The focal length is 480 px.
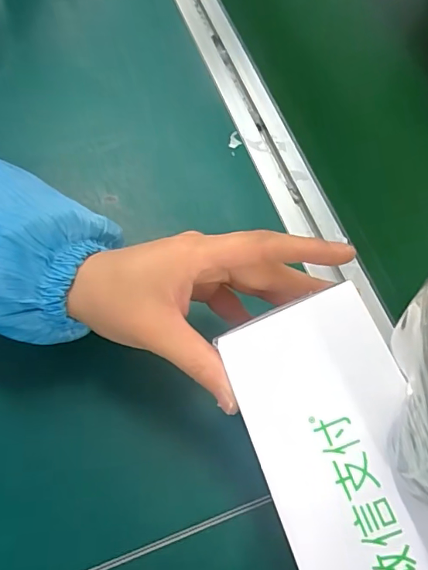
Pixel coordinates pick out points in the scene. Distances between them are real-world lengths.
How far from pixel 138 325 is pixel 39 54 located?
0.356 meters

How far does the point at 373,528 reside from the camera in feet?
0.640

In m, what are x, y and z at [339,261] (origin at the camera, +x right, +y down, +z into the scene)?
(0.064, -0.013, 0.244)

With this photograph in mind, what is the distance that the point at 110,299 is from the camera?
250 millimetres

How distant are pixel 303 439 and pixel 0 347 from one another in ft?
0.750

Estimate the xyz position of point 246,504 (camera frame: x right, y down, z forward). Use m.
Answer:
(0.020, 0.135, 0.297)

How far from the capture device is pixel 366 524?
196 mm

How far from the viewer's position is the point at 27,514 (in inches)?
12.08

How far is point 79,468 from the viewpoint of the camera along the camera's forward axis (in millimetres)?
318

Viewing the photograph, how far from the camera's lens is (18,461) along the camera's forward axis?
0.322 meters

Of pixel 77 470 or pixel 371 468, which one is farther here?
pixel 77 470

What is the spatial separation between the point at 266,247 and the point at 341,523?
12.7cm

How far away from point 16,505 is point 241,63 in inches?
16.05

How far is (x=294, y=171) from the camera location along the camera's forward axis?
1.298 ft

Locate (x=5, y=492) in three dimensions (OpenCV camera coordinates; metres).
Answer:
(-0.135, 0.134, 0.314)

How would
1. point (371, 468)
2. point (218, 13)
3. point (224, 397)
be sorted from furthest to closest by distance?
point (218, 13), point (224, 397), point (371, 468)

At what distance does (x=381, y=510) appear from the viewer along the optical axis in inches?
7.73

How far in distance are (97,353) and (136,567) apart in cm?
13.3

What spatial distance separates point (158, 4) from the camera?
1.578 feet

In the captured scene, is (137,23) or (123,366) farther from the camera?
(137,23)

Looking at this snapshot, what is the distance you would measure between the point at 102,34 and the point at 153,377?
1.155ft

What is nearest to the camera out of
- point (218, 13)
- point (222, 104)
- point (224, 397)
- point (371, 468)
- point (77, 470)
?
point (371, 468)

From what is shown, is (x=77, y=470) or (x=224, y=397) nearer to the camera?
(x=224, y=397)
